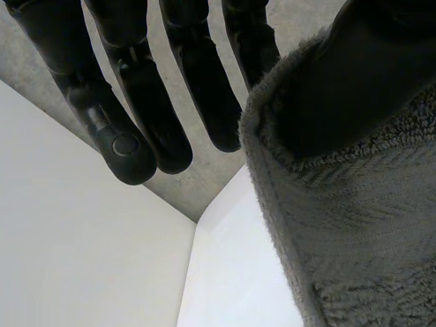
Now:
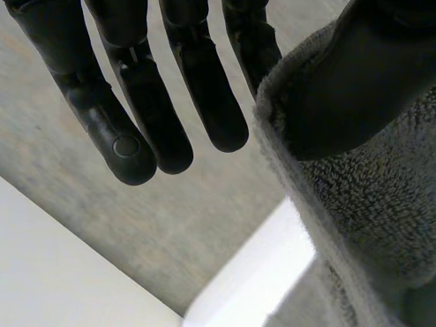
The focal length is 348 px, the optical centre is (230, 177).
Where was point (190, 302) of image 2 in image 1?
[204, 209]
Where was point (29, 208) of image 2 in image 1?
[29, 110]
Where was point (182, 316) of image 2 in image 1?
[196, 222]
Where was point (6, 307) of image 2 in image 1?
[9, 200]
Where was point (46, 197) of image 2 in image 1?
[46, 100]
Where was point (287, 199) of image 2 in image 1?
hidden
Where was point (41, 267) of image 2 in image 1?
[45, 166]
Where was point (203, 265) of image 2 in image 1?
[216, 170]
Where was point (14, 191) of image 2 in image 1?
[11, 92]
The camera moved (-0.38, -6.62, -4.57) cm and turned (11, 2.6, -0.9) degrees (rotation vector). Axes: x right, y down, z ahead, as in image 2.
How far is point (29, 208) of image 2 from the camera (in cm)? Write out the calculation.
Same point in image 1: (29, 110)
Lens distortion: small
Corrected for the turn = (29, 110) rotated by (-11, -2.6, 0.9) degrees = (12, 173)
Parallax in y = 173 - 208 = -35 px
Pixels from centre = 173 - 177 = -4 px
Depth = (focal length × move down - pixels from centre × move ahead) / parallax = (348 × (-6.62) - (-4) × (-4.57)) / (-35) = (-2303.76 - 18.28) / (-35) = -2322.04 / (-35) = 66.3 cm
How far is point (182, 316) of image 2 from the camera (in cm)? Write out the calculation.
Same point in image 1: (196, 222)
Lens distortion: small
Corrected for the turn = (196, 222) rotated by (-11, -2.6, 0.9) degrees = (177, 292)
Parallax in y = 292 - 316 = -24 px
Pixels from centre = 292 - 177 = 115 px
Depth = (focal length × move down - pixels from centre × move ahead) / parallax = (348 × (-6.62) - 115 × (-4.57)) / (-24) = (-2303.76 - (-525.55)) / (-24) = -1778.21 / (-24) = 74.1 cm
